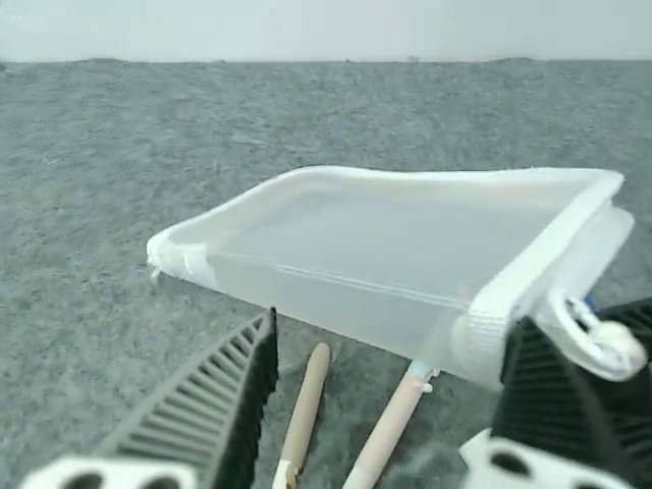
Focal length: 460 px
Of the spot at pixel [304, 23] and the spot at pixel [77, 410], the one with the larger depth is the spot at pixel [304, 23].
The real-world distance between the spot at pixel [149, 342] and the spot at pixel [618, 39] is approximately 49.4 cm.
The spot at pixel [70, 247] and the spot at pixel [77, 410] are 10.1 cm apart.
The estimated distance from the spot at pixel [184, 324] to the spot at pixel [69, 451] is 7.5 cm.
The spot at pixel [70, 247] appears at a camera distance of 27.1 cm.
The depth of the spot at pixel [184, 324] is 24.4 cm.
